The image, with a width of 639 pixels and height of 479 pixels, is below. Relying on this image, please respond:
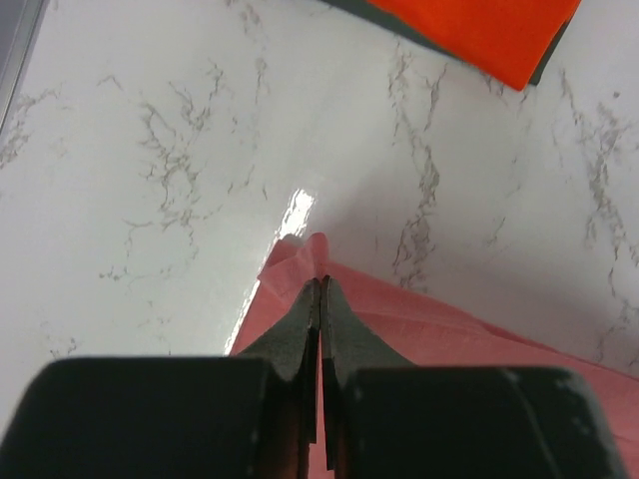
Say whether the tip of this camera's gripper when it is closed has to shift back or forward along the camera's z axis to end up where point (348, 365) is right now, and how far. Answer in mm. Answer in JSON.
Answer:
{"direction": "back", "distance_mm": 76}

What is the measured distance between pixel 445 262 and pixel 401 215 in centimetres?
3.9

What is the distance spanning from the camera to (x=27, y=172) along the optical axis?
0.816 ft

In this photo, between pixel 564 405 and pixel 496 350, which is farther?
pixel 496 350

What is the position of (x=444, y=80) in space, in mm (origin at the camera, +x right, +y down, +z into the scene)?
(67, -90, 219)

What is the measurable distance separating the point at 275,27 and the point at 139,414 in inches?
9.30

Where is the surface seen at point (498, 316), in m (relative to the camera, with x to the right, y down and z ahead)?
(0.104, 0.045, 0.234)

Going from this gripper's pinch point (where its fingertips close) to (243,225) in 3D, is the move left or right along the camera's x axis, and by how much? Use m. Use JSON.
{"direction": "left", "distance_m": 0.049}

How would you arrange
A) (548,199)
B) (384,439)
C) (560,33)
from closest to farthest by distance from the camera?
(384,439) < (560,33) < (548,199)

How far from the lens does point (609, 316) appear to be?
0.228m

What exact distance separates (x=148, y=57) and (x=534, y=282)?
0.872 feet

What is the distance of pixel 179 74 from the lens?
232 millimetres

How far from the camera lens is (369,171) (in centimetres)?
22.9

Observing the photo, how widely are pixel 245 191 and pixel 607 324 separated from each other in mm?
230

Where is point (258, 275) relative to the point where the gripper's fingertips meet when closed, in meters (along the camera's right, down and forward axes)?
(-0.040, 0.003, 0.094)

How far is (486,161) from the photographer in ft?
0.730

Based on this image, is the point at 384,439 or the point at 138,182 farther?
the point at 138,182

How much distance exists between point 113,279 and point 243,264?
0.088 meters

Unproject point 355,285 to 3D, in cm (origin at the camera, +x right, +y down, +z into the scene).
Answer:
(1.9, 2.7, 23.8)

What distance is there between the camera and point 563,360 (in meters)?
0.233

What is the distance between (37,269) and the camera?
0.257 metres

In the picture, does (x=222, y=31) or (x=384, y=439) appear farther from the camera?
(x=222, y=31)

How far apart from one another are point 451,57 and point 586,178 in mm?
102

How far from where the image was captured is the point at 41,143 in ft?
0.805

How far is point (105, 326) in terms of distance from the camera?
25.9 centimetres

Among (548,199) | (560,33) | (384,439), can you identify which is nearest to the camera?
(384,439)

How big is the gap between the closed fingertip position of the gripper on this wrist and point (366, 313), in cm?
9.3
